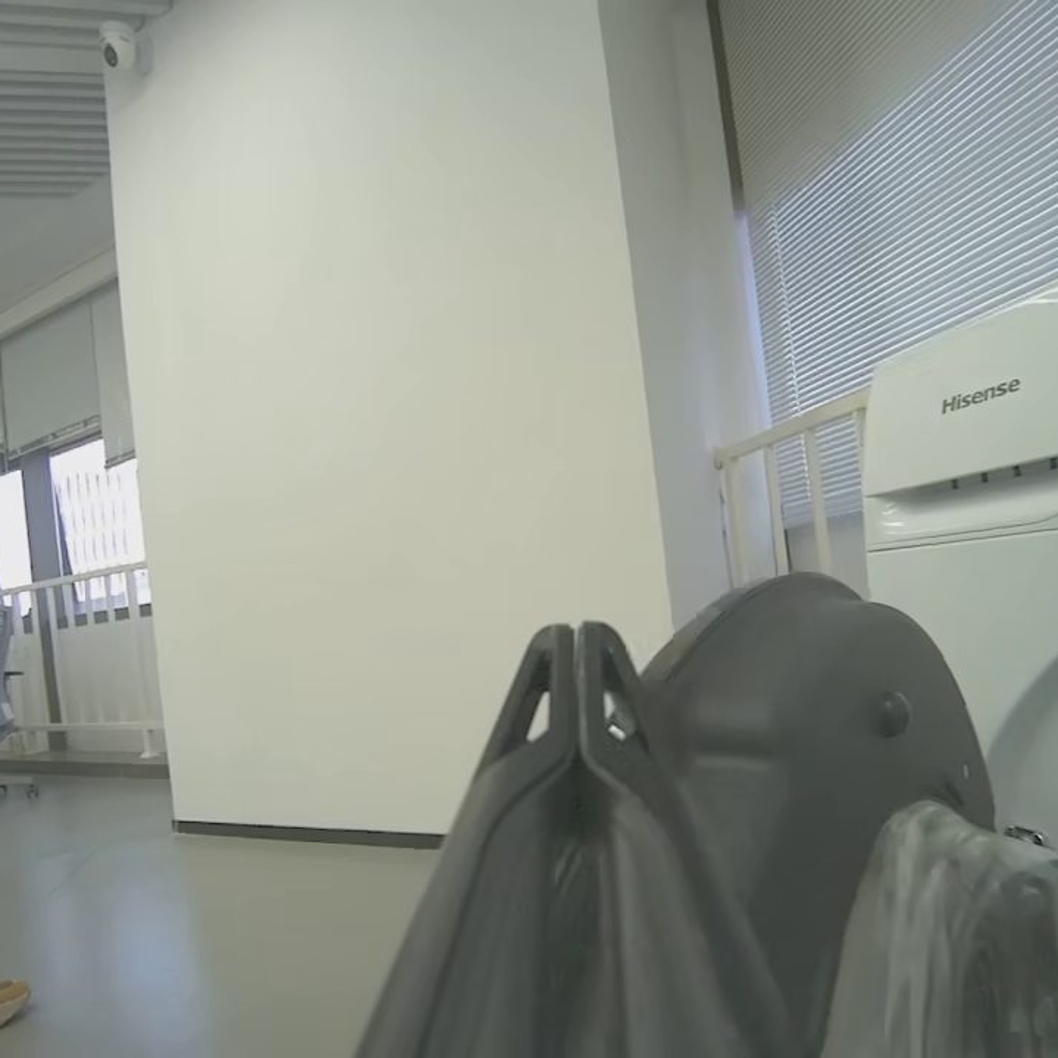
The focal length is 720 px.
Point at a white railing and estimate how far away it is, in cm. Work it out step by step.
Pixel: (81, 651)
Edges: (70, 574), (89, 750)
Apparent size = √((89 − 70)² + (750 − 574)²) = 177 px
Actual size ≈ 71.3 cm
Distance = focal length × actual size ÷ apparent size = 720 × 71.3 ÷ 177 = 290.0 cm
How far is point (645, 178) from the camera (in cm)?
164.8
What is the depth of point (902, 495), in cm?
45.3
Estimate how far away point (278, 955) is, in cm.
140.7
